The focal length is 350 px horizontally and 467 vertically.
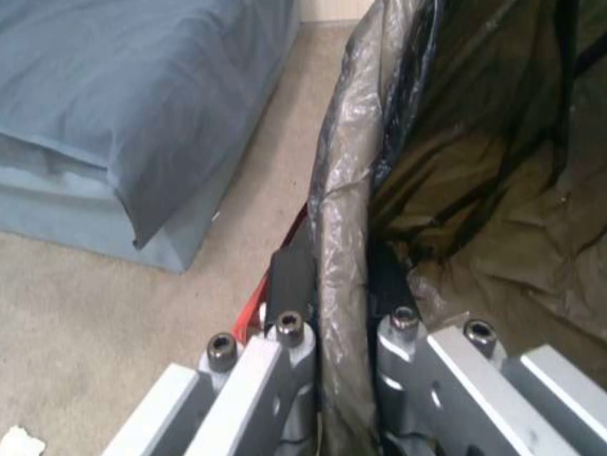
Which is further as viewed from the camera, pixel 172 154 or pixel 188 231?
pixel 188 231

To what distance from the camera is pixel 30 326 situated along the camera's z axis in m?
0.695

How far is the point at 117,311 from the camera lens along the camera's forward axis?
2.214 feet

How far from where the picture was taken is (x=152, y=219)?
0.548 meters

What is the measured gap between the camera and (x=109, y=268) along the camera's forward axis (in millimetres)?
741

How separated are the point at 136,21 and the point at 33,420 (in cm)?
55.2

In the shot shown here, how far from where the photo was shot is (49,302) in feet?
2.362

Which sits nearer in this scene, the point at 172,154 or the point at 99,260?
the point at 172,154

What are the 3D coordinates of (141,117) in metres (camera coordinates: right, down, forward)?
(-0.232, -0.118, 0.501)

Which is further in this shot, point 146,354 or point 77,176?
point 146,354

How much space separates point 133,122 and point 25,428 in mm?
436

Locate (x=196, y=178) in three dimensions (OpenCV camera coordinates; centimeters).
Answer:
(-18.6, -6.4, 61.3)

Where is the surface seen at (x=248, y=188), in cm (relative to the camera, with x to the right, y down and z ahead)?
(-12.6, -6.6, 80.0)

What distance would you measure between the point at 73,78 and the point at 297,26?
742 mm

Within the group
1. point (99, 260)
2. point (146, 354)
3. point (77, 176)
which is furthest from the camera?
point (99, 260)

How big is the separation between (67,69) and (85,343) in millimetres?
368

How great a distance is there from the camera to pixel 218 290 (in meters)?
0.661

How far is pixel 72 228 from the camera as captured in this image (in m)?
0.720

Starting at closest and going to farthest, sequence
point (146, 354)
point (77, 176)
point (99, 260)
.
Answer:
point (77, 176) → point (146, 354) → point (99, 260)

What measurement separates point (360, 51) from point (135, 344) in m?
0.633

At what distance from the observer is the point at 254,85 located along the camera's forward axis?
30.10 inches

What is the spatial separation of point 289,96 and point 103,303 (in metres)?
0.593

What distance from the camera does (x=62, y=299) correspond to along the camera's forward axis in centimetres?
71.9
